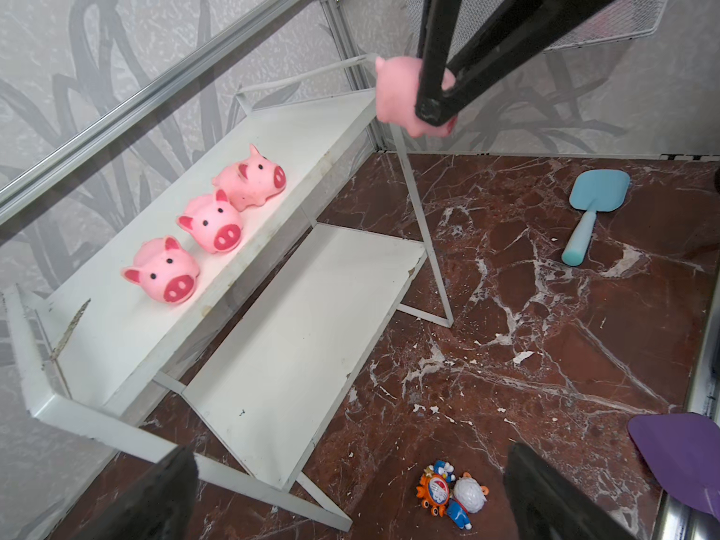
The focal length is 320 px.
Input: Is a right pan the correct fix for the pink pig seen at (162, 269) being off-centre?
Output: No.
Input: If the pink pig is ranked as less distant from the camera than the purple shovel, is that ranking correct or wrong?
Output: Correct.
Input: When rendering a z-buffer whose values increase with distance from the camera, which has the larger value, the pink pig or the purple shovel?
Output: The purple shovel.
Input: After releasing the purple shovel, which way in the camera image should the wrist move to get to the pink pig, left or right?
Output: Left.
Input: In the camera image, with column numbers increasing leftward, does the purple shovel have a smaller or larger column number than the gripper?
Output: Smaller.
